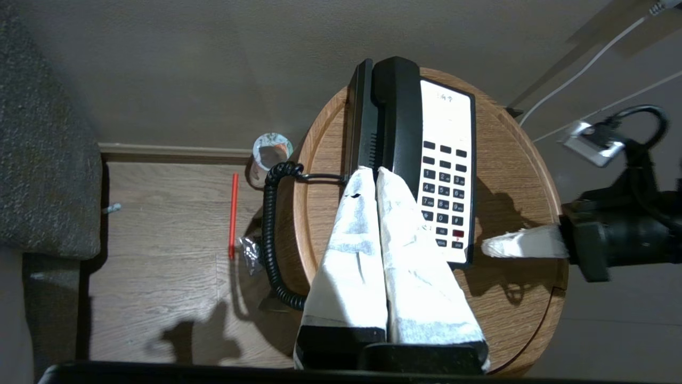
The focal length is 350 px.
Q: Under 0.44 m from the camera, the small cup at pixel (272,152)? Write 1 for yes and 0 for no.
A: 0
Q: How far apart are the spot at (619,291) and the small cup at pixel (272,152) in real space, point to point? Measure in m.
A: It's about 0.905 m.
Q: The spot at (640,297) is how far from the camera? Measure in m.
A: The spot at (640,297) sits about 0.778 m away.
